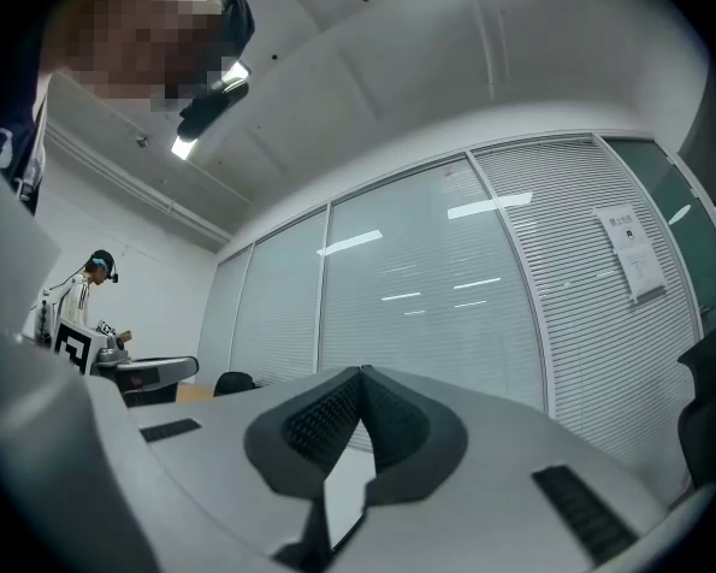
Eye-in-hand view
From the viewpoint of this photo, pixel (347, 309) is 40 inches away.
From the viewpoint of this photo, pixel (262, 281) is 61 inches away.
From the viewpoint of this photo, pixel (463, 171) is 36 inches away.
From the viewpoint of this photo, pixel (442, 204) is 37 inches away.
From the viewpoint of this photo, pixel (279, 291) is 54 inches away.
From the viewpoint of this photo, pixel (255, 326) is 55 inches away.
